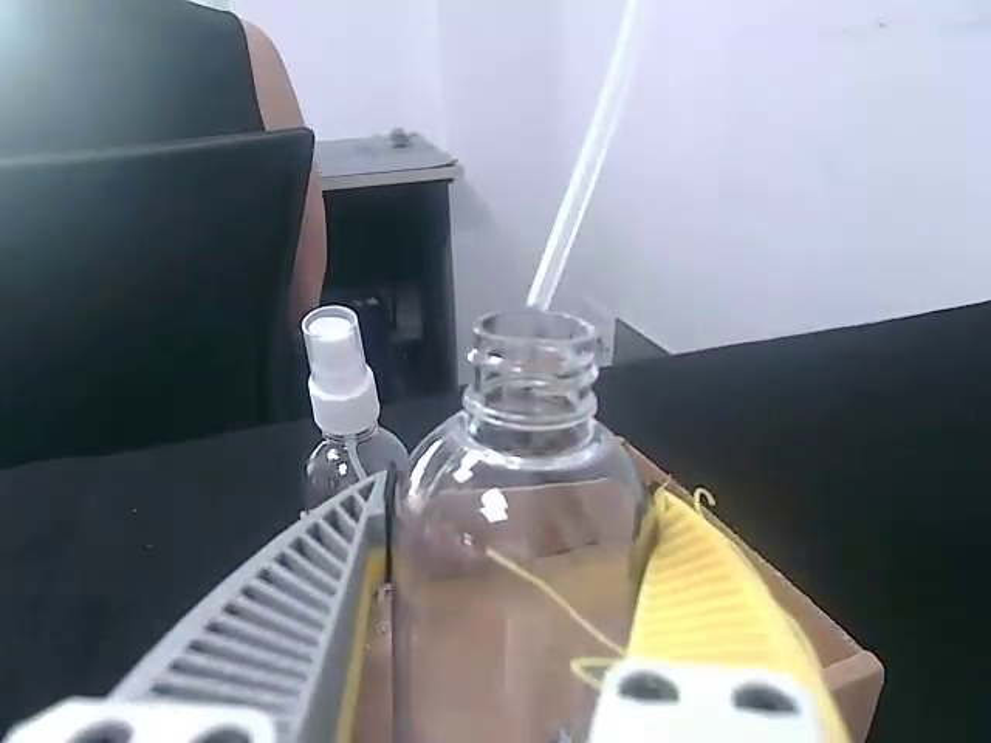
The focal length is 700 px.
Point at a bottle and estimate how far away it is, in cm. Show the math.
Position in the image: (524, 517)
Edges: (392, 526), (658, 526)
Span in the image = 658 - 392 = 266 px
Physical span ≈ 4.1 cm
Distance from the camera = focal length · physical span / span in the image = 700 · 4.1 / 266 = 10.8 cm
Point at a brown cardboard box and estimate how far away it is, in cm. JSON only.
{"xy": [852, 669], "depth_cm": 21.4}
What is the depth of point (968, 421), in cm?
48.2
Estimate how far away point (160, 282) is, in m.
0.609
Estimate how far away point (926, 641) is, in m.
0.305
